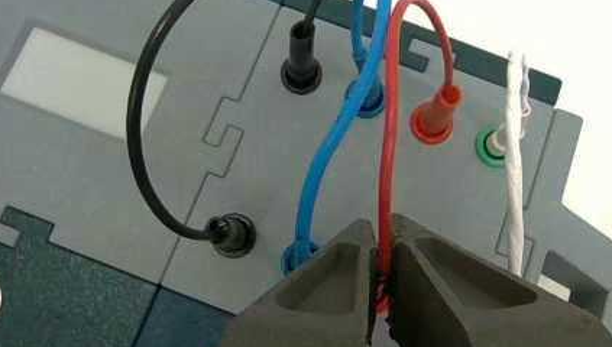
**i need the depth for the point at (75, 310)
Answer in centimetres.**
19.2 cm

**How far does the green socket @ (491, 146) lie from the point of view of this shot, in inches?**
7.7 in

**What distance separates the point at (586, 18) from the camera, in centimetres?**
29.8 cm

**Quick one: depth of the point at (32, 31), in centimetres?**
20.8 cm

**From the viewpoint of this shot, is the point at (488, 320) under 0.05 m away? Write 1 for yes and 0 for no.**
0

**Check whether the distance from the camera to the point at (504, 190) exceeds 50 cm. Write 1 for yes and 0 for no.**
0

